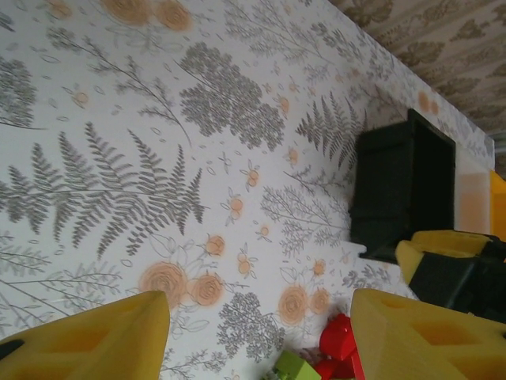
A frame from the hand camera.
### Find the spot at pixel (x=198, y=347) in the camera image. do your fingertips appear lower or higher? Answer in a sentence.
The fingertips are higher in the camera image.

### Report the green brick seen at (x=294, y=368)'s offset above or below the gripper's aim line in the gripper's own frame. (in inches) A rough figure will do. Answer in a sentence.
In the gripper frame, the vertical correction needed to align with the green brick seen at (x=294, y=368) is 8 inches down.

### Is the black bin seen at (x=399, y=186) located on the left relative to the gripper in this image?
nope

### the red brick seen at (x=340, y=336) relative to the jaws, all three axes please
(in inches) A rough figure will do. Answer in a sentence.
In the tool frame, the red brick seen at (x=340, y=336) is offset from the fingertips by 4 inches right, 8 inches down and 6 inches forward.

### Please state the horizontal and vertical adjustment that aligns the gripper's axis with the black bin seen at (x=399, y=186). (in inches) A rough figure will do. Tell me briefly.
Move the gripper 6 inches right and 3 inches down.

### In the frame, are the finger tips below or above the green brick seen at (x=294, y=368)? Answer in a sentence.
In the frame, the finger tips are above the green brick seen at (x=294, y=368).

